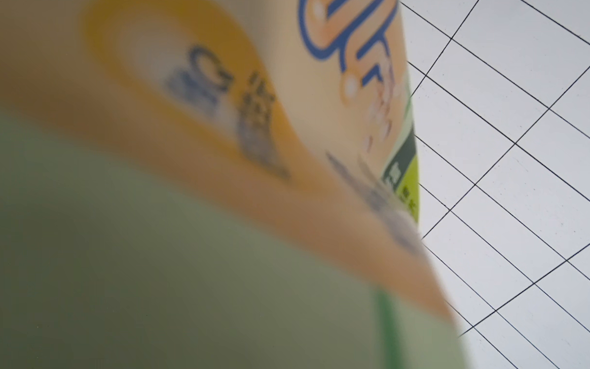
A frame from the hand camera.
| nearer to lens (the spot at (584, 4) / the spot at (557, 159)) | The spot at (584, 4). |
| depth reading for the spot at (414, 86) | 0.507 m. |
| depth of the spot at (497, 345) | 0.552 m. |
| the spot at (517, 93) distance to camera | 0.432 m. |
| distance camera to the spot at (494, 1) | 0.418 m. |
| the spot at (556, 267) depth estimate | 0.467 m. |
